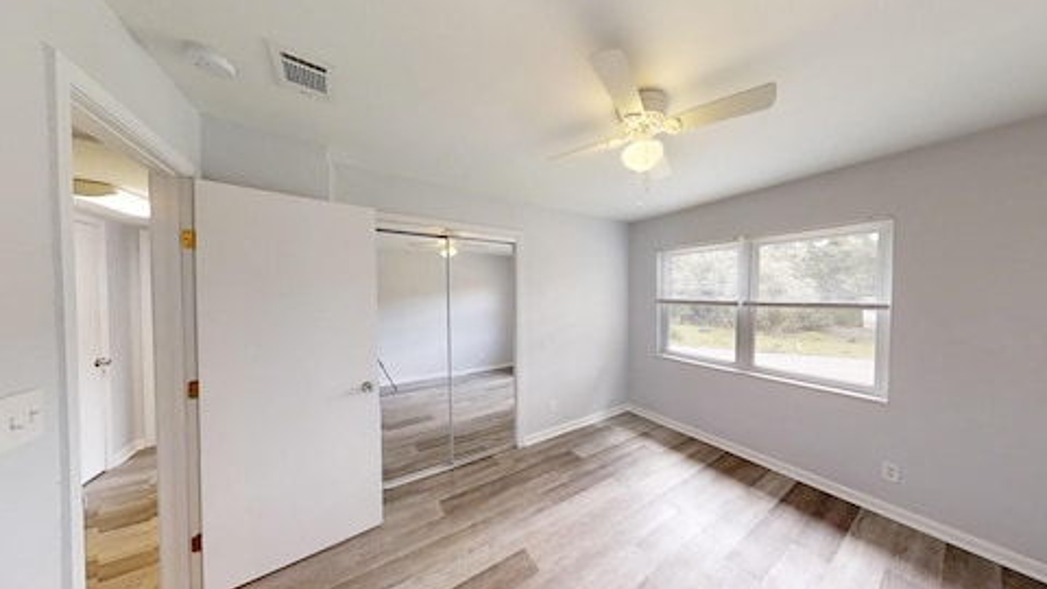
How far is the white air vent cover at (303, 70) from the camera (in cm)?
147.7
